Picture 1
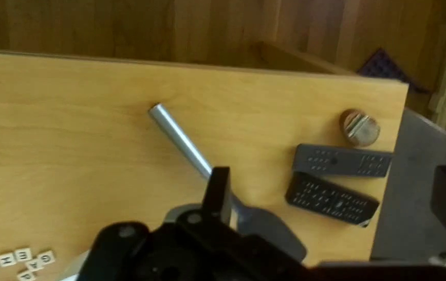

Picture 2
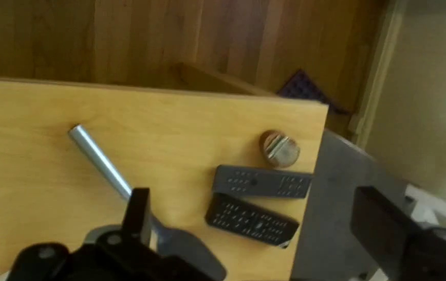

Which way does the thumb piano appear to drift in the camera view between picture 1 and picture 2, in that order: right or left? left
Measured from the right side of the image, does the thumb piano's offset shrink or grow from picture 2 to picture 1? shrink
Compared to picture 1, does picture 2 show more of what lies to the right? yes
